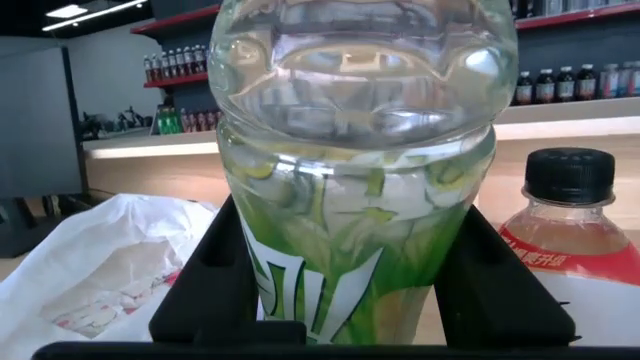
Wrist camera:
> Depth to the surface at (34,274), please.
42.1cm
> Please report the distance between the lens and the surface at (211,310).
6.9cm
> So how far away from us is the surface at (544,302) in this picture?
6.9cm
> Which is at less depth: the surface at (161,28) or the surface at (124,153)?
The surface at (124,153)
